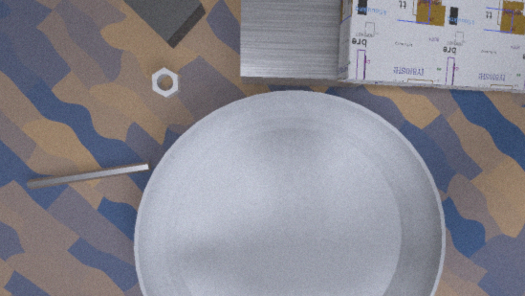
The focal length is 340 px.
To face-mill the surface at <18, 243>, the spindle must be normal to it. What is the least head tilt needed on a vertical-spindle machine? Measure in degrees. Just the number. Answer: 0
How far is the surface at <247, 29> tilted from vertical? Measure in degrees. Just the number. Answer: 90
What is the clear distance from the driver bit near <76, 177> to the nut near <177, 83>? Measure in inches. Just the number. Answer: 1.7
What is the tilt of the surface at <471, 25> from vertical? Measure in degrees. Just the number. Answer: 79
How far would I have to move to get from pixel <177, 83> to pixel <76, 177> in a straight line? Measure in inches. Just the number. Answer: 3.6
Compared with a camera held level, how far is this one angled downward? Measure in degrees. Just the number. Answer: 88
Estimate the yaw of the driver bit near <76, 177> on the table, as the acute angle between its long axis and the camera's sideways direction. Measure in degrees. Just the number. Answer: 9
